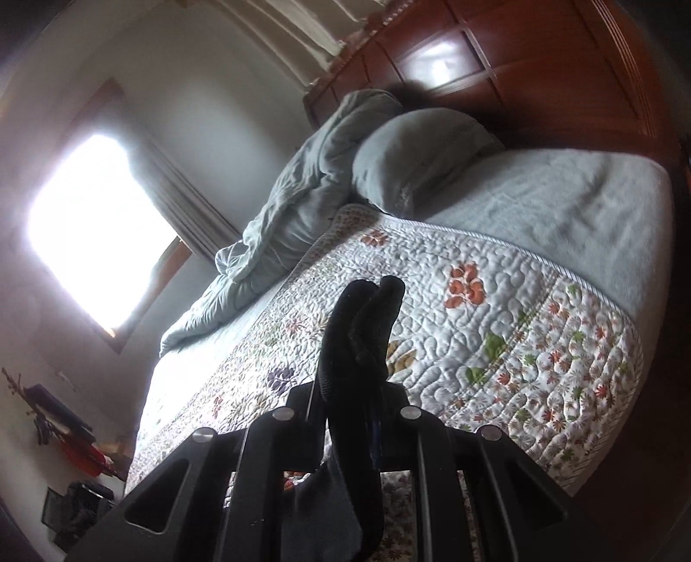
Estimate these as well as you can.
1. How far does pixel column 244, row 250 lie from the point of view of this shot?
Approximately 113.9 cm.
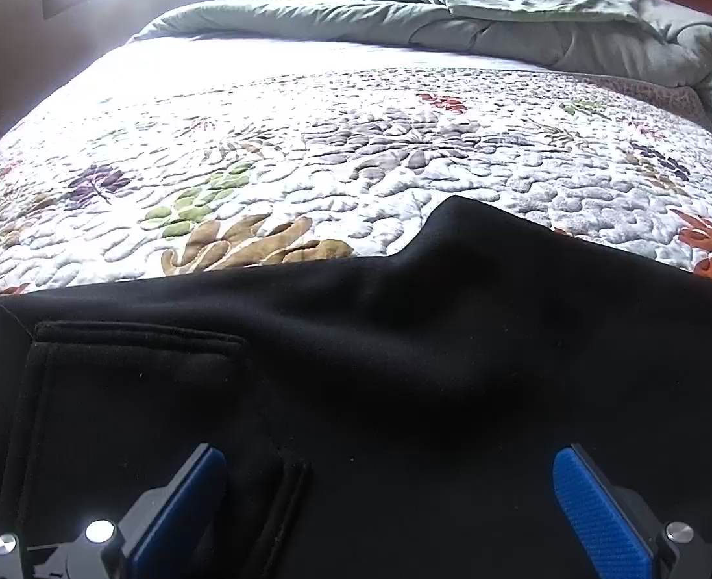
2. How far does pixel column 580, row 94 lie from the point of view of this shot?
Approximately 53.9 cm.
